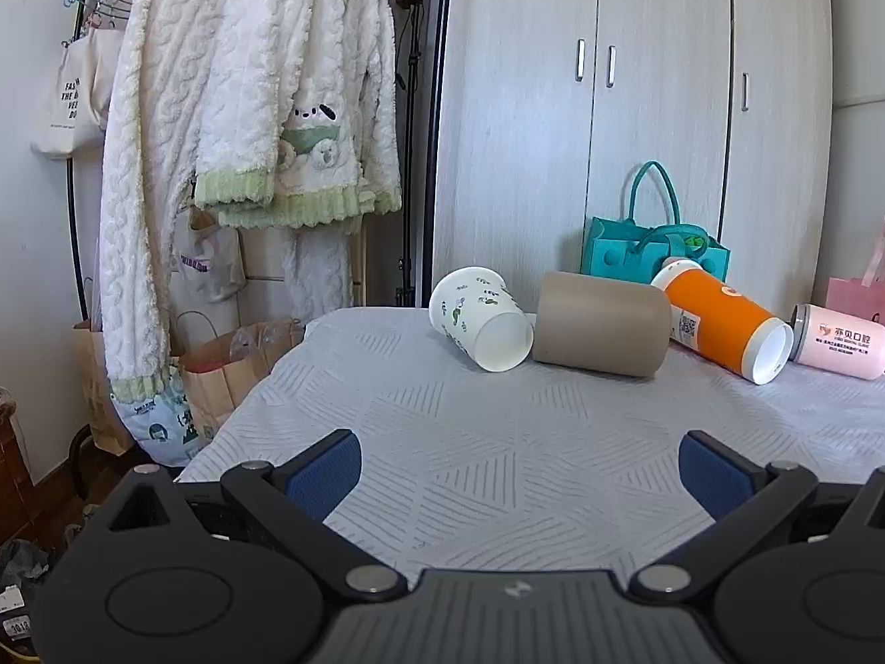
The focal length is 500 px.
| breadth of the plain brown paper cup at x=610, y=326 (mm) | 72 |
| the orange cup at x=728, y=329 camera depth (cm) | 39.6 |
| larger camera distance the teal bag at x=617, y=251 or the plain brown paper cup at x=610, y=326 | teal bag |
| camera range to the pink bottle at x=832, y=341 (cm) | 40.7 |
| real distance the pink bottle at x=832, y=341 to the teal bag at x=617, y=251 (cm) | 53.9 |
